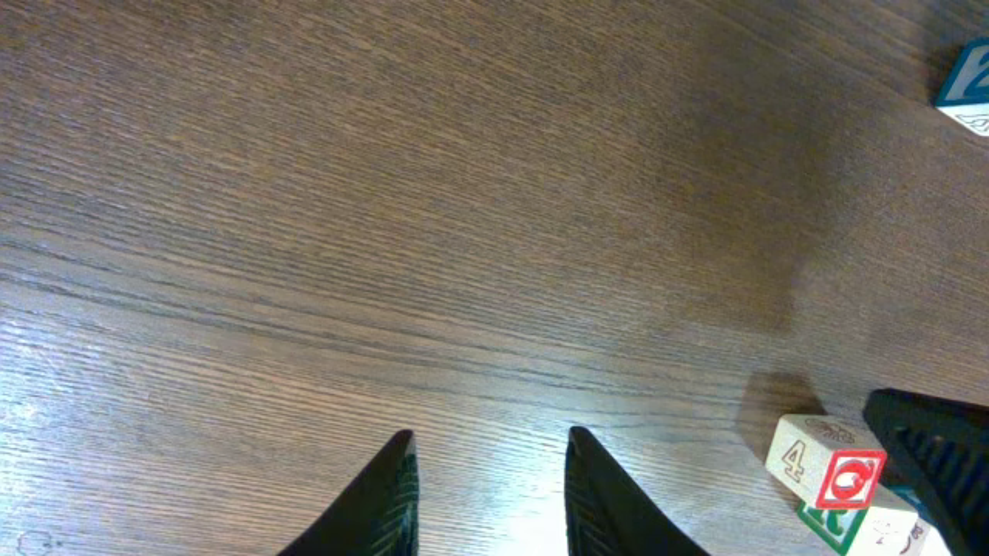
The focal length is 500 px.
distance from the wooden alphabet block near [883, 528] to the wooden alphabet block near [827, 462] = 53 millimeters.
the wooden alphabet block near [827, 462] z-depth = 214 millimeters.
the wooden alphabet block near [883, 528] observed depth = 229 millimeters.
